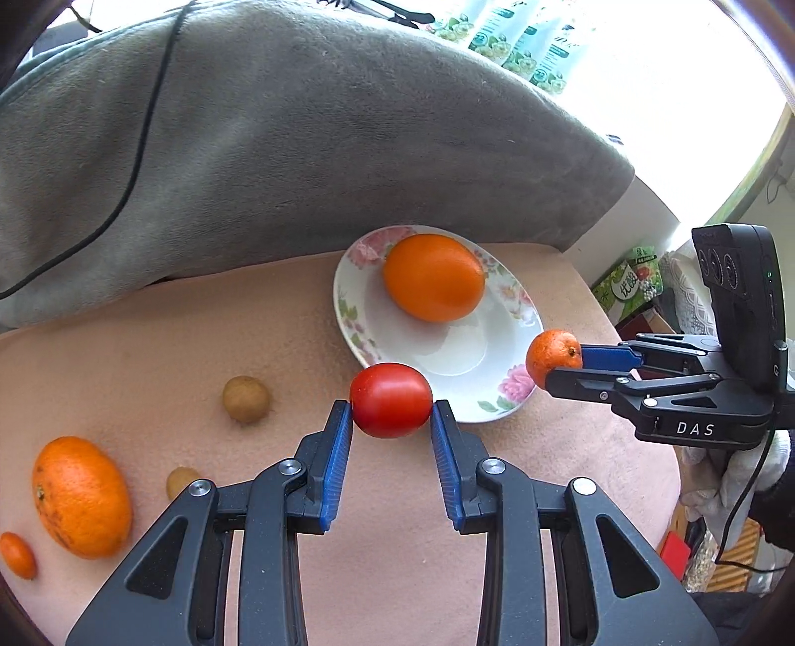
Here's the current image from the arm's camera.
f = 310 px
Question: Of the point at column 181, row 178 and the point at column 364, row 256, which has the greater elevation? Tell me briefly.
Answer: The point at column 181, row 178 is higher.

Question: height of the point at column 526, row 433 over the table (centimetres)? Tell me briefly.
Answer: Its height is 0.0 cm.

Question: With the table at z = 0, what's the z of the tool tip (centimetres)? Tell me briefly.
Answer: The tips are 6.2 cm up.

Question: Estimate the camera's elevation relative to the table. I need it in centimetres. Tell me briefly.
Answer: The camera is at 18.5 cm.

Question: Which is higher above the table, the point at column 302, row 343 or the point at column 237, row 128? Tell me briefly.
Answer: The point at column 237, row 128 is higher.

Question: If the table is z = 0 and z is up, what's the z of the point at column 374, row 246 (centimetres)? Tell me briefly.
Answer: It's 2.2 cm up.

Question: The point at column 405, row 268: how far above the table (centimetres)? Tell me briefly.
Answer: Its height is 4.3 cm.

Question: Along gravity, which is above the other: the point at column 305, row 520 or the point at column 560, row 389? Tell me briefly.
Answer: The point at column 305, row 520 is higher.

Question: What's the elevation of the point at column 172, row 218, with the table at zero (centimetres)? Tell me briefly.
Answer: It's 7.6 cm up.

